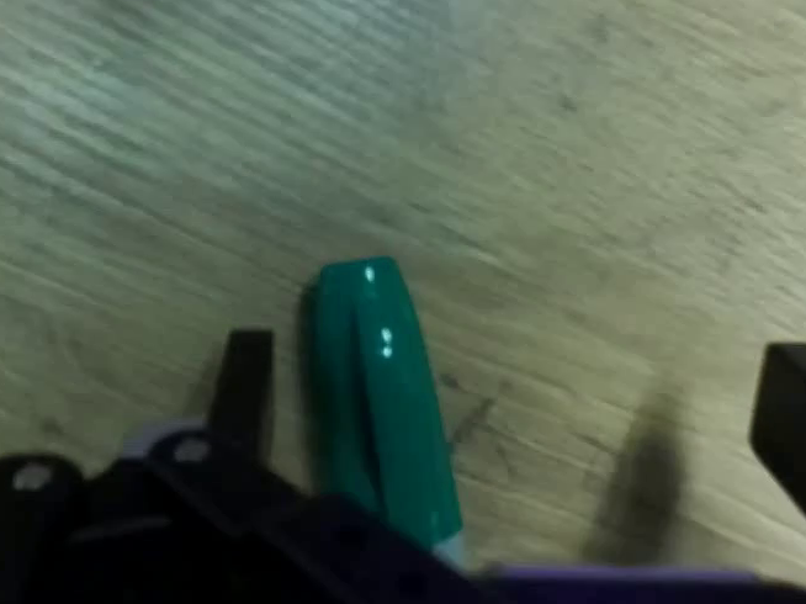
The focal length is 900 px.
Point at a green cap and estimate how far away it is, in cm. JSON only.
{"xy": [383, 396], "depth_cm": 16.2}
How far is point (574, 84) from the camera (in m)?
0.191
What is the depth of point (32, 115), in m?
0.166
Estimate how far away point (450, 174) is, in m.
0.184
